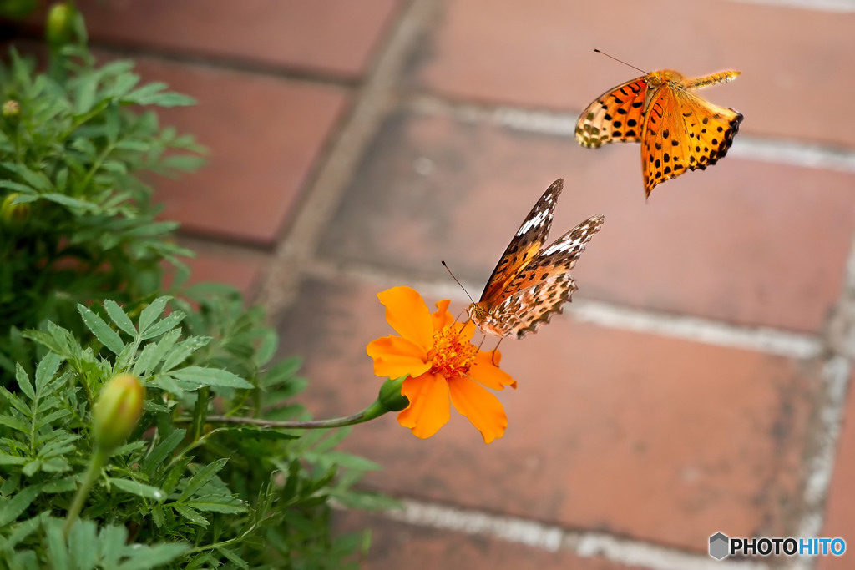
Between the red brick at (x=582, y=426) and the butterfly at (x=662, y=122), what's closest to the camera? Answer in JSON.
Answer:
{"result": "butterfly"}
Is the camera closer to the orange flower at (x=437, y=365) than to the point at (x=331, y=64)? Answer in JSON.
Answer:
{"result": true}
Work out how far the flower stem at (x=300, y=426) is from the orange flower at (x=437, y=365). I need it in millimeters. Answer in JSON.
Answer:
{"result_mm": 41}
Find the distance between the flower stem at (x=300, y=426) and the camera. I need it in millimeters. Answer in JSON.
Answer:
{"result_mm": 394}
The point at (x=721, y=413) and the point at (x=799, y=40): which one is nearer to the camera? Answer in JSON.
Answer:
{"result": "point at (x=721, y=413)"}
Would the point at (x=503, y=114) be more than 360 millimeters from the camera in this shot? Answer in JSON.
Answer:
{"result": true}
distance the red brick at (x=582, y=426) and the butterfly at (x=662, y=122)
I need it in millimeters. Answer in JSON.
Answer:
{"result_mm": 212}
